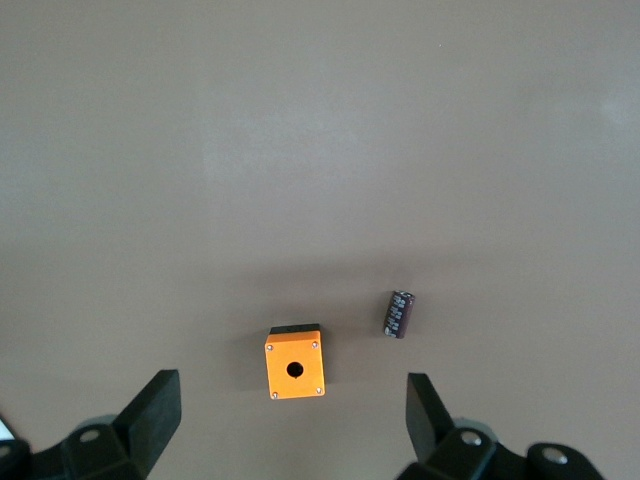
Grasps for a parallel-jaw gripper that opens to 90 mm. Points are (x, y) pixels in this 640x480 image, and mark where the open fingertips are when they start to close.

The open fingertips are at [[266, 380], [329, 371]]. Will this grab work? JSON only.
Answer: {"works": true}

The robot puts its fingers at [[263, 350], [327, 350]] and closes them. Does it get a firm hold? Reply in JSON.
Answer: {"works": true}

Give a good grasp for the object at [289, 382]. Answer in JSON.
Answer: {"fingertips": [[264, 362], [328, 356]]}

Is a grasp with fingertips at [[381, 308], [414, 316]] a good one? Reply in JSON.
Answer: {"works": true}

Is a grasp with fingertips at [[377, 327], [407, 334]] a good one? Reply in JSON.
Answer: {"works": true}

